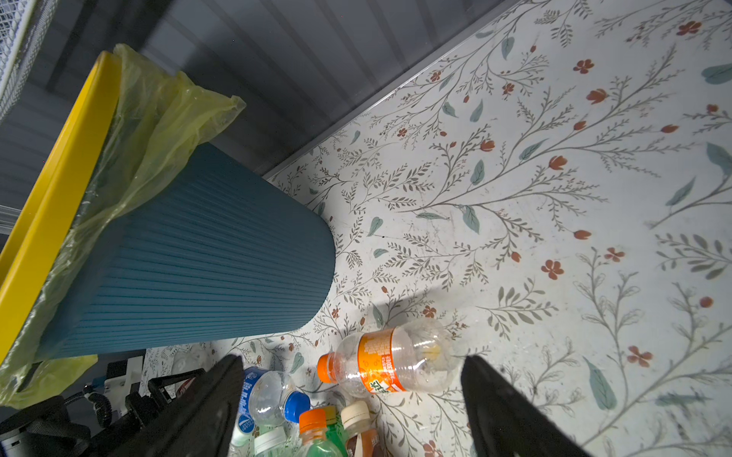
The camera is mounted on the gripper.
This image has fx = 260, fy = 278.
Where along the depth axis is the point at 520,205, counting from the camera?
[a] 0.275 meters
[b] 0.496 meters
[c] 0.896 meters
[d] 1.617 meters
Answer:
a
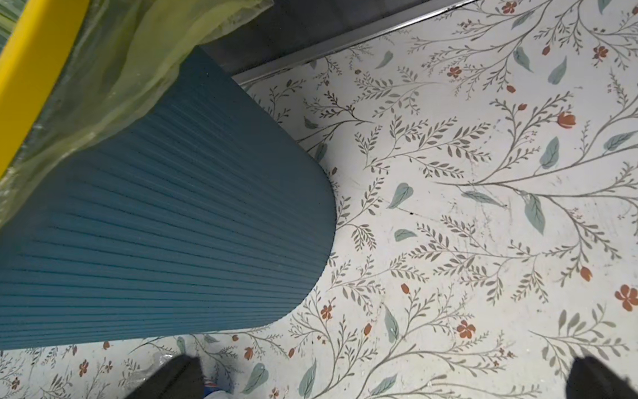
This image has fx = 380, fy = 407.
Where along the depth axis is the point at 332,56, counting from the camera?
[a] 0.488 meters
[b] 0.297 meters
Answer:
a
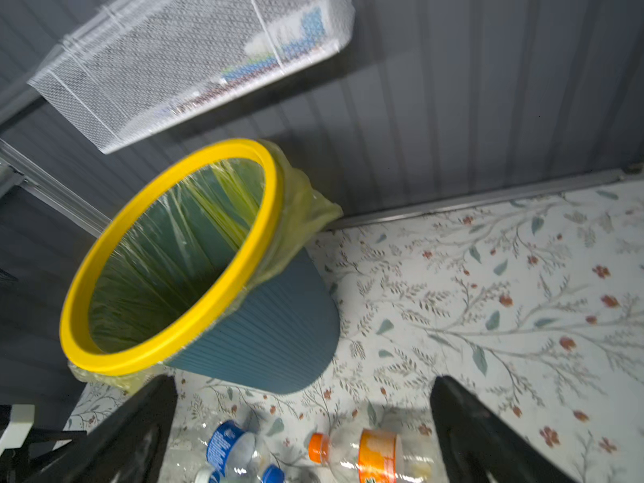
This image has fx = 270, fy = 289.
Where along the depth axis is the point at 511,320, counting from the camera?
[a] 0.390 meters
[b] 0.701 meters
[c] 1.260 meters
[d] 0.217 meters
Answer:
a
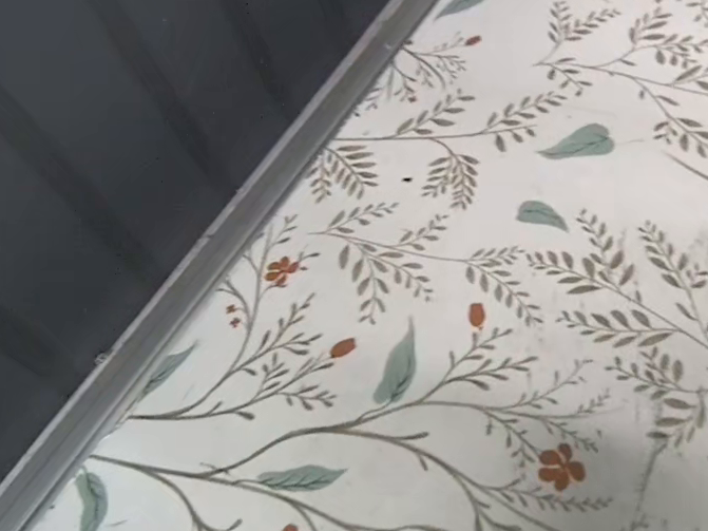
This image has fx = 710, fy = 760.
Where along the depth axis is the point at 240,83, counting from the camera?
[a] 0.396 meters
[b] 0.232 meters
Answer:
a
